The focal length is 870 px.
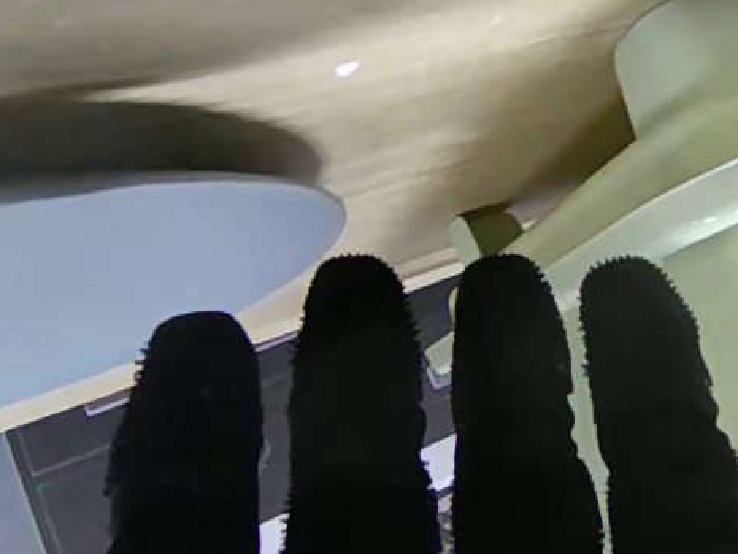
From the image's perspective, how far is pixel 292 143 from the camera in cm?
23.9

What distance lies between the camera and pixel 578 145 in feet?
1.179

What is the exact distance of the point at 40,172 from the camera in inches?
7.91

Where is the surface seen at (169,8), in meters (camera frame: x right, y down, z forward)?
(-0.034, -0.047, 0.156)

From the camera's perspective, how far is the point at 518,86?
0.262 metres

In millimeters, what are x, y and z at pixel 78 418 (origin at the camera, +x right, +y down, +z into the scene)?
(-176, 87, 574)

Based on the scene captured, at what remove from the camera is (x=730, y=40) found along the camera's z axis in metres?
0.231

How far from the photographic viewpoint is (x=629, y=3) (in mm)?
228

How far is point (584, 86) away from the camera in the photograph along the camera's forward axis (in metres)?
0.286

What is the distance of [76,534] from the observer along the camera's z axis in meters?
0.564

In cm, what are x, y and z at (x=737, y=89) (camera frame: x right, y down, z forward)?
(10.3, -5.3, 22.9)

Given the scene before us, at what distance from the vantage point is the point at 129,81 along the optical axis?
0.176 meters
